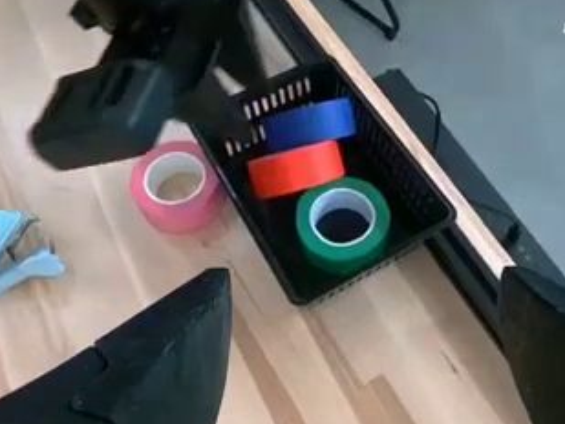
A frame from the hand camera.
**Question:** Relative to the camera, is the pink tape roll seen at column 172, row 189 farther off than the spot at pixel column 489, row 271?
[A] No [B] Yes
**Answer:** B

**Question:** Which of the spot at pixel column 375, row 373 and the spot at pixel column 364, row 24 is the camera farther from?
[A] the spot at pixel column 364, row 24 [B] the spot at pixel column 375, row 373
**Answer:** A

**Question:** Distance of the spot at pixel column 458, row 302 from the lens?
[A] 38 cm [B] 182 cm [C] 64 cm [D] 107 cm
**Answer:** A

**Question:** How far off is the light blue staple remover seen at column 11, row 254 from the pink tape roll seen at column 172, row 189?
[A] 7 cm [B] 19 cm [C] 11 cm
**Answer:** C

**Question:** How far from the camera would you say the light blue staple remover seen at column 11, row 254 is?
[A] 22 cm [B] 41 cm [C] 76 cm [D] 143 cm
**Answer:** B

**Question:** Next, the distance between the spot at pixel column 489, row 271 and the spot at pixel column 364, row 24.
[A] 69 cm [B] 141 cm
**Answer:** B

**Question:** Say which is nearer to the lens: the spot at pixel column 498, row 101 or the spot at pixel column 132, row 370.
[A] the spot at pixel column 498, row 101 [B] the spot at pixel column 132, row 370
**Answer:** B

